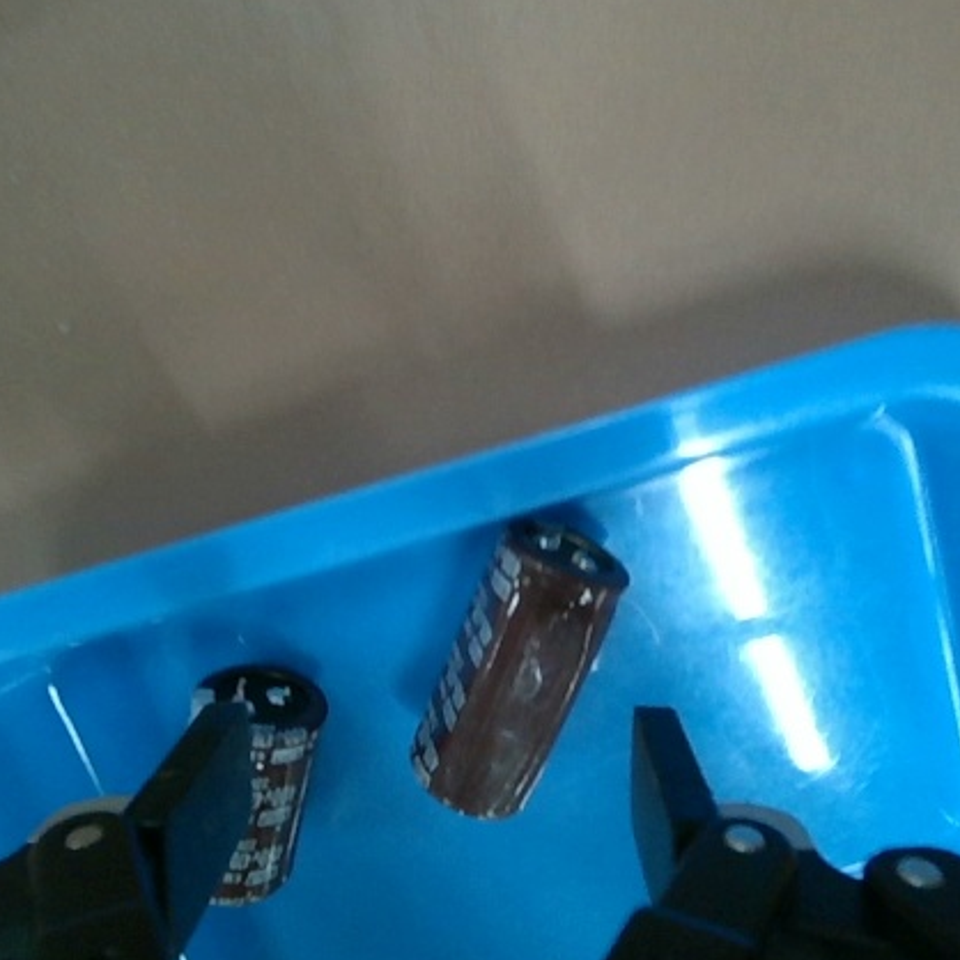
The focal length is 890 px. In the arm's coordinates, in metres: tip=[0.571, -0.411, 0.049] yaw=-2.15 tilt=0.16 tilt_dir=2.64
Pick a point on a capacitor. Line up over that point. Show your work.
Capacitor: at (524, 648)
Spot straight below the gripper: (445, 688)
Offset right in the picture: about 0.017 m
Offset up in the picture: about 0.012 m
Picture right, in the arm's axes = (cos(yaw), sin(yaw)) = (cos(-2.15), sin(-2.15)) = (-0.547, -0.837)
Picture up, in the arm's axes = (-sin(yaw), cos(yaw)) = (0.837, -0.547)
Move = offset right * picture right + offset up * picture up = 0.017 * (-0.547, -0.837) + 0.012 * (0.837, -0.547) = (0.001, -0.021) m
Target = tip + move = (0.571, -0.411) + (0.001, -0.021) = (0.572, -0.432) m
Length of the move = sqrt(0.001^2 + (-0.021)^2) = 0.021 m
Lined up to begin with (within 0.02 m)? 0.021 >= 0.02, so no
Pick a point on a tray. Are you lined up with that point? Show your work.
Tray: at (857, 531)
Spot straight below the gripper: (445, 688)
Offset right in the picture: about 0.097 m
Offset up in the picture: about 0.027 m
Picture right, in the arm's axes = (cos(yaw), sin(yaw)) = (cos(-2.15), sin(-2.15)) = (-0.547, -0.837)
Picture up, in the arm's axes = (-sin(yaw), cos(yaw)) = (0.837, -0.547)
Move = offset right * picture right + offset up * picture up = 0.097 * (-0.547, -0.837) + 0.027 * (0.837, -0.547) = (-0.030, -0.096) m
Target = tip + move = (0.571, -0.411) + (-0.030, -0.096) = (0.541, -0.507) m
Length of the move = sqrt((-0.030)^2 + (-0.096)^2) = 0.101 m
Lined up (within 0.02 m)? 0.101 >= 0.02, so no
